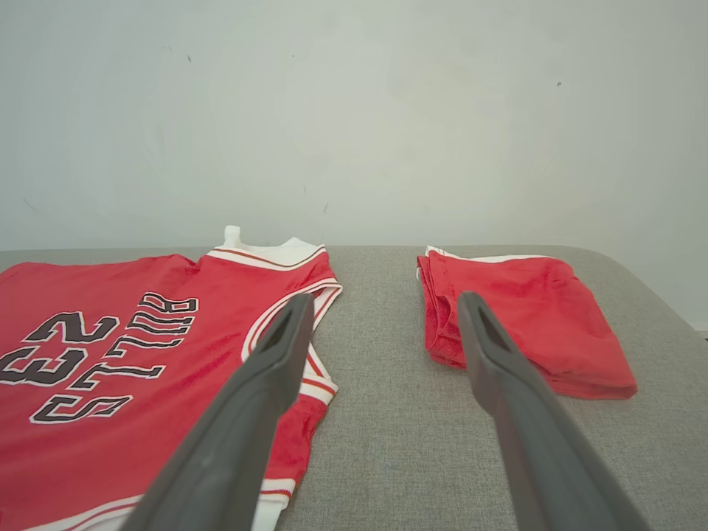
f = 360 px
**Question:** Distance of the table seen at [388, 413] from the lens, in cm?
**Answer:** 25.2 cm

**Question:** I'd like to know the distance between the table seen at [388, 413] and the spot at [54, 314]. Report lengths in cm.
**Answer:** 34.3 cm

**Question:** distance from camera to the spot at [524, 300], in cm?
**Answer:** 30.2 cm

